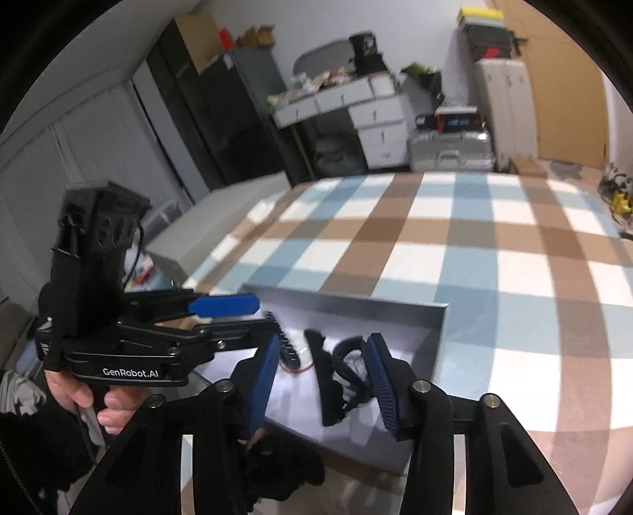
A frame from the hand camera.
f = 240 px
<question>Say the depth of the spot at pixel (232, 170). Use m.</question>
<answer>2.178 metres</answer>
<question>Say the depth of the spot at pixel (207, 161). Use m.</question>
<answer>2.264 metres</answer>
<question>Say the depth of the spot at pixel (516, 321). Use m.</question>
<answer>0.156 metres</answer>
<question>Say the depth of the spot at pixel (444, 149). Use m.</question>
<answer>1.008 metres</answer>
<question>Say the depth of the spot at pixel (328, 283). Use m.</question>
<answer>0.279 metres</answer>
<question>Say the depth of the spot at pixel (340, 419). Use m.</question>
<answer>0.155 metres</answer>
